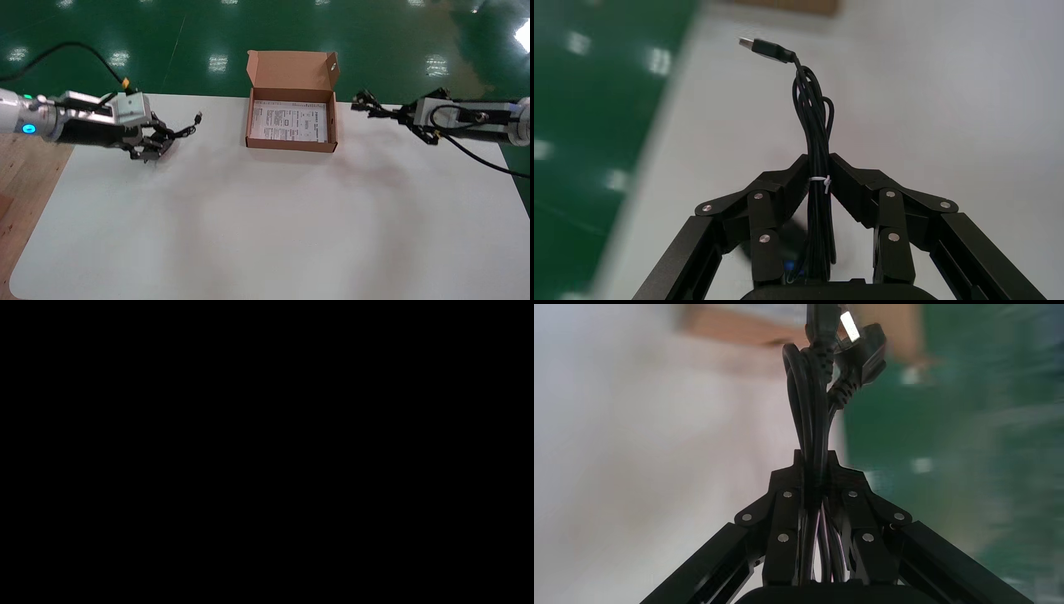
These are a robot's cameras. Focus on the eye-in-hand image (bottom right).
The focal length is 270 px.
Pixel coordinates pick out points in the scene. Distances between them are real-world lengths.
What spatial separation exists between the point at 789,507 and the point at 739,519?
0.02m

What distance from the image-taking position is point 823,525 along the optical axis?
13.0 cm

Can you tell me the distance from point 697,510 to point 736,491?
38 millimetres

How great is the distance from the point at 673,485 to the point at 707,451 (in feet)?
0.13

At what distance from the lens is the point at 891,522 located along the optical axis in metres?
0.10

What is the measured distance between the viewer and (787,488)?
0.379 ft

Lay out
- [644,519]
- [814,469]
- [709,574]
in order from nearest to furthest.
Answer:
1. [709,574]
2. [814,469]
3. [644,519]

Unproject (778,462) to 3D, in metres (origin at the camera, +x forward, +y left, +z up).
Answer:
(0.288, 0.023, -0.006)

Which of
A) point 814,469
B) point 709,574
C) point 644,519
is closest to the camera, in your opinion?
point 709,574

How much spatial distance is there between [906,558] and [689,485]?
0.19 m

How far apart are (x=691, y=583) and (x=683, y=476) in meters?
0.17

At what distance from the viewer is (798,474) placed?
12.7 centimetres

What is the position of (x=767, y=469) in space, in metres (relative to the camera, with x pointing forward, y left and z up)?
(0.278, 0.034, -0.012)

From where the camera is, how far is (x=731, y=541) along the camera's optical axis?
87 mm

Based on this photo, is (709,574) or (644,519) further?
(644,519)

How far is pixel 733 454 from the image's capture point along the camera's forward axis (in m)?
0.25

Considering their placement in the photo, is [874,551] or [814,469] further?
[814,469]

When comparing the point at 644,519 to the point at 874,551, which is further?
the point at 644,519

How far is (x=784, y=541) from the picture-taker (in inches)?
3.32

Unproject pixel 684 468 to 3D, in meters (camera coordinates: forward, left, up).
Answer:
(0.225, 0.096, -0.010)

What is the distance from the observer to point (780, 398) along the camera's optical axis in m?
0.29

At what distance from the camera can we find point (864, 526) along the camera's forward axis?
9.0 centimetres

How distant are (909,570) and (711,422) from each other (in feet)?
0.66
